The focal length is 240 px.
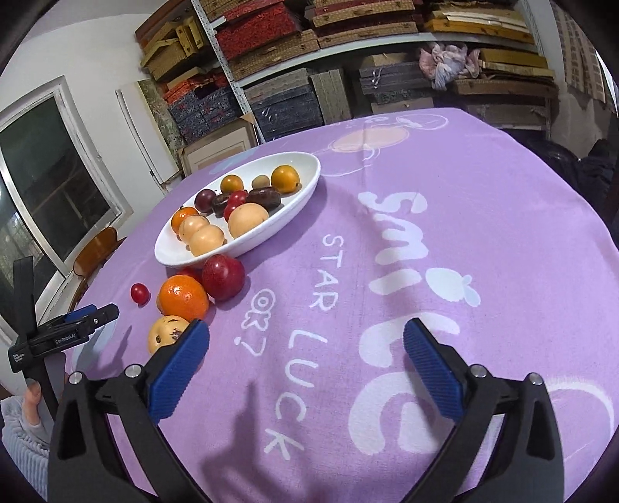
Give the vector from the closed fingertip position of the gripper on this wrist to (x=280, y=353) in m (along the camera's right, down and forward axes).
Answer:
(-0.019, 0.032, 0.027)

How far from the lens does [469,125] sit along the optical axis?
350 mm

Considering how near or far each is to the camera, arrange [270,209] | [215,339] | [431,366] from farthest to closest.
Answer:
[270,209] → [215,339] → [431,366]

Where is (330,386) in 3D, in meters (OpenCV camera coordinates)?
(0.015, 0.079, 0.127)

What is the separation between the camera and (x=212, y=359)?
16.8 cm

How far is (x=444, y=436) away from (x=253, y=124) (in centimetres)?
150.4

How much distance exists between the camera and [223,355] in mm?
169

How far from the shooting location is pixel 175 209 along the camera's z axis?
0.519 m

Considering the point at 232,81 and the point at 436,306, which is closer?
the point at 436,306

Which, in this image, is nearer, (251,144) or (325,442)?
(325,442)

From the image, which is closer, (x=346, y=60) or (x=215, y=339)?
(x=215, y=339)

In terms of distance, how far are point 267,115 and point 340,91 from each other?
18.19 inches

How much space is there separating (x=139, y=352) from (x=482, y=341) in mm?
310

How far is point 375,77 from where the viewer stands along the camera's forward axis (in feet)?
3.125

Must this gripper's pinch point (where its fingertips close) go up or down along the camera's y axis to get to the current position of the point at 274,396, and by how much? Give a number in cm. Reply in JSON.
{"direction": "down", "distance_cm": 5.4}

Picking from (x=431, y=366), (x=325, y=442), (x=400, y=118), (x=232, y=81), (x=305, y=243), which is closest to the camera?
(x=431, y=366)

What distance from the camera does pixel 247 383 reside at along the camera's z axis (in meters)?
0.145

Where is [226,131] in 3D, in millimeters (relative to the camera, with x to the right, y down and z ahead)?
(-496, -772, 1285)

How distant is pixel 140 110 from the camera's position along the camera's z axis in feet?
3.666

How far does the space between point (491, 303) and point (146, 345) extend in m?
0.318

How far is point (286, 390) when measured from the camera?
133 millimetres

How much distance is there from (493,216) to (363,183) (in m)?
0.164

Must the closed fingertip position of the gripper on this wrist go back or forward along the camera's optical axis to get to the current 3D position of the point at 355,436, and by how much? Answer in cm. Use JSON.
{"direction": "back", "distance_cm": 3.0}

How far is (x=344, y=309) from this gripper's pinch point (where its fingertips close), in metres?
0.045

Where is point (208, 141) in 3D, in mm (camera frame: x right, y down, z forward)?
(-641, -749, 1349)

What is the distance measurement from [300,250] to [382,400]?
0.157 m

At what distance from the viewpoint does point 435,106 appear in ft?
3.122
